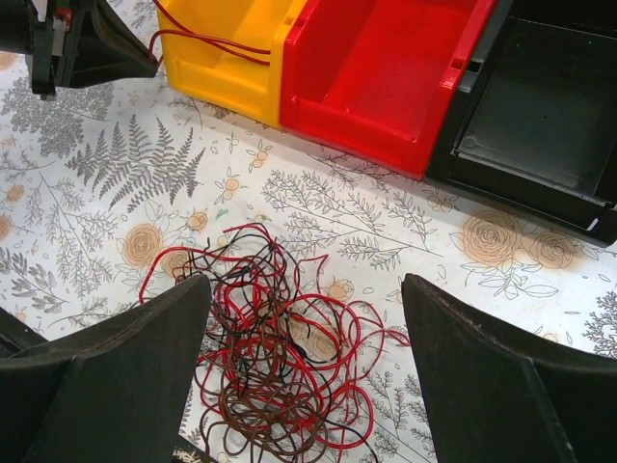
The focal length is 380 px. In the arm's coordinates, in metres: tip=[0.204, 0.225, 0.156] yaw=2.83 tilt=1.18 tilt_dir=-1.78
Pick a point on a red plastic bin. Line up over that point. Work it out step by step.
Red plastic bin: at (373, 68)
Where the gripper would land: (353, 315)
Error right in the image ≈ 0.026 m
Error up in the image ≈ 0.209 m
Image right, in the arm's axes = (cos(yaw), sin(yaw)) = (cos(2.83), sin(2.83)) = (-0.952, 0.307)
Image up, in the arm's axes = (-sin(yaw), cos(yaw)) = (-0.307, -0.952)
Move = error right × image right + error up × image up = 0.026 × (-0.952, 0.307) + 0.209 × (-0.307, -0.952) = (-0.089, -0.191) m
Target = tip + move = (0.204, 0.225) + (-0.089, -0.191) = (0.115, 0.034) m
Length of the move = √((-0.089)² + (-0.191)²) = 0.211 m
Lined up before moving (within 0.02 m)? 0.211 ≥ 0.02, so no
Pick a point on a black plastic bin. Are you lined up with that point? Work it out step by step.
Black plastic bin: at (527, 140)
Where the gripper would land: (353, 315)
Error right in the image ≈ 0.136 m
Error up in the image ≈ 0.125 m
Image right, in the arm's axes = (cos(yaw), sin(yaw)) = (cos(2.83), sin(2.83)) = (-0.952, 0.307)
Image up, in the arm's axes = (-sin(yaw), cos(yaw)) = (-0.307, -0.952)
Move = error right × image right + error up × image up = 0.136 × (-0.952, 0.307) + 0.125 × (-0.307, -0.952) = (-0.168, -0.077) m
Target = tip + move = (0.204, 0.225) + (-0.168, -0.077) = (0.036, 0.148) m
Length of the move = √((-0.168)² + (-0.077)²) = 0.185 m
Lined up (within 0.02 m)? 0.185 ≥ 0.02, so no
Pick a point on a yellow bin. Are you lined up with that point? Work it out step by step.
Yellow bin: at (202, 71)
Where the gripper would land: (353, 315)
Error right in the image ≈ -0.113 m
Error up in the image ≈ 0.199 m
Image right, in the arm's axes = (cos(yaw), sin(yaw)) = (cos(2.83), sin(2.83)) = (-0.952, 0.307)
Image up, in the arm's axes = (-sin(yaw), cos(yaw)) = (-0.307, -0.952)
Move = error right × image right + error up × image up = -0.113 × (-0.952, 0.307) + 0.199 × (-0.307, -0.952) = (0.046, -0.224) m
Target = tip + move = (0.204, 0.225) + (0.046, -0.224) = (0.250, 0.001) m
Length of the move = √(0.046² + (-0.224)²) = 0.229 m
Lined up (within 0.02 m)? 0.229 ≥ 0.02, so no
